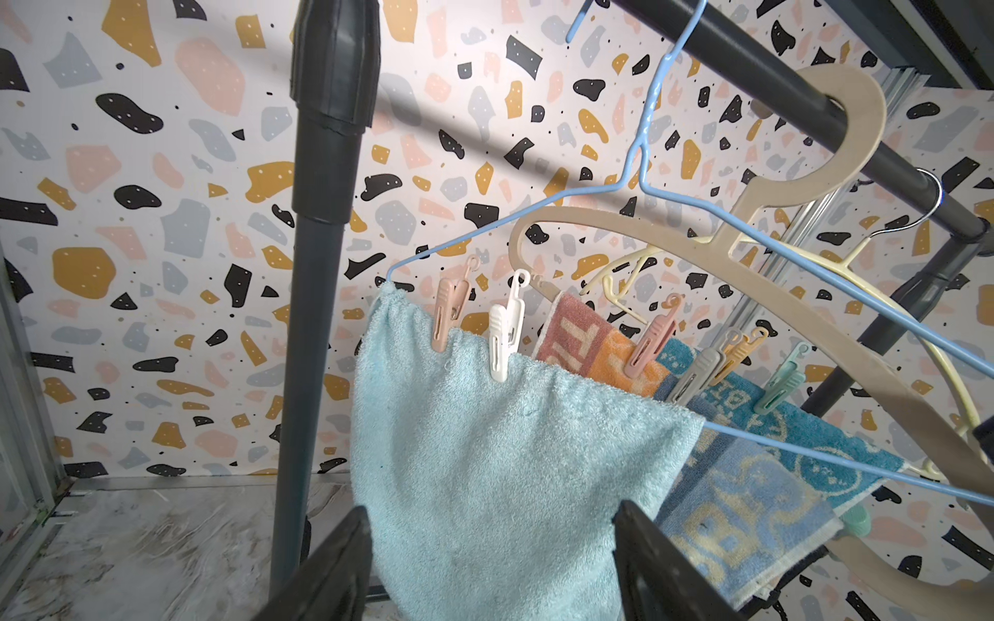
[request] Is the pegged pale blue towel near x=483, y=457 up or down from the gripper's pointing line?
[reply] Down
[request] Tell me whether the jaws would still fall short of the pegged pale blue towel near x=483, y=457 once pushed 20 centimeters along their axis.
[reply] No
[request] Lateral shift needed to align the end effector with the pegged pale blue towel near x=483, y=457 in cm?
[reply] Left: 0.6 centimeters
